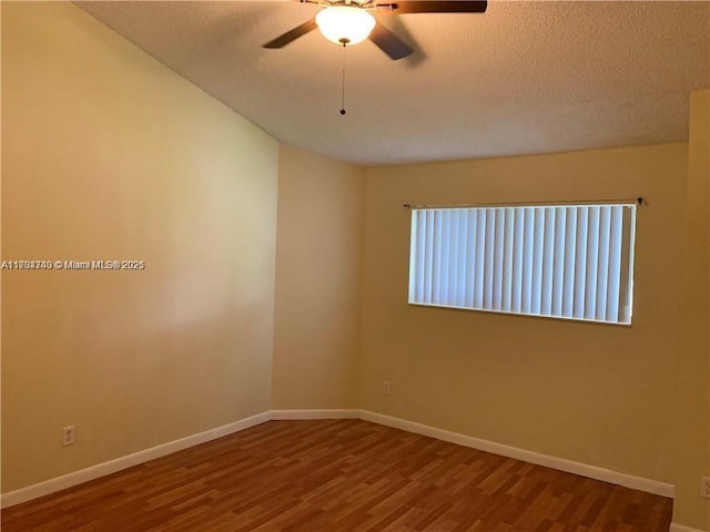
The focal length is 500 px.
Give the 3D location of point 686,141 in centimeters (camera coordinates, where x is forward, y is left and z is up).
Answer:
(321, -213, 80)

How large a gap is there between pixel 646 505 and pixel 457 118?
275 centimetres

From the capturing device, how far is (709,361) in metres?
2.67

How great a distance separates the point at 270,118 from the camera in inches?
154

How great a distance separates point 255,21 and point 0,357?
7.49 feet

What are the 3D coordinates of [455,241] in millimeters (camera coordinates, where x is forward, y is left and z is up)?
(4258, -858, 213)

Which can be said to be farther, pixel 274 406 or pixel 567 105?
pixel 274 406

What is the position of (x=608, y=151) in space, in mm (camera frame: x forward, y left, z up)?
(3494, -1777, 805)

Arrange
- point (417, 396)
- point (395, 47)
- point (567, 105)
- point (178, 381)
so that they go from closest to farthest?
point (395, 47), point (567, 105), point (178, 381), point (417, 396)

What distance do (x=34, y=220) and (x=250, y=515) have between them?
6.82 ft

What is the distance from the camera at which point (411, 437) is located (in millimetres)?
4281

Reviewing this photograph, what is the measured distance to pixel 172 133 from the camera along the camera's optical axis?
3.57 meters

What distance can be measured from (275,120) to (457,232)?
176cm

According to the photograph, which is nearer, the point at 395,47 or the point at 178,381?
the point at 395,47

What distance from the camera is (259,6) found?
2545mm

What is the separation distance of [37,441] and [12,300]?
84 centimetres

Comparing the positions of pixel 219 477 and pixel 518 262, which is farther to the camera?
pixel 518 262

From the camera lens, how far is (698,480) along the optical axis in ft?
8.81

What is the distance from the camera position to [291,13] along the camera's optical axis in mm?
2582

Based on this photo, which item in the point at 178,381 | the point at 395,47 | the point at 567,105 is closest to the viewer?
the point at 395,47

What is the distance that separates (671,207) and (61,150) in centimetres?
383

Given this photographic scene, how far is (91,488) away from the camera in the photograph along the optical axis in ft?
10.0

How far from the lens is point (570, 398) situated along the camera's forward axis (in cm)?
362
